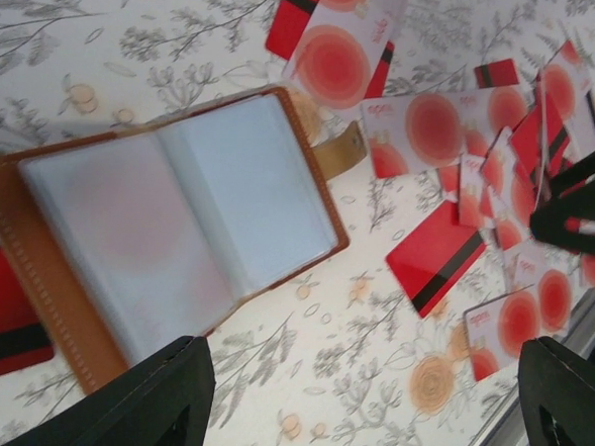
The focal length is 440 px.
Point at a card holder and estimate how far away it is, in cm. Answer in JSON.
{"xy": [73, 322], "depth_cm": 16.3}
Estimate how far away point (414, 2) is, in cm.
32.4
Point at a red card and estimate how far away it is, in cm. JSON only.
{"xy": [430, 261], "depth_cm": 31.1}
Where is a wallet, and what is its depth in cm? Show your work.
Location: (222, 143)
Opposite edges: (21, 283), (307, 137)
Apparent size = sqrt((307 - 21)^2 + (283 - 137)^2) = 321 px
Physical size ≈ 15.2 cm
Distance = focal length * physical size / apparent size = 440 * 15.2 / 321 = 20.8 cm
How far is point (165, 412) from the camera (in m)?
0.074
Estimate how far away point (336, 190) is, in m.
0.275
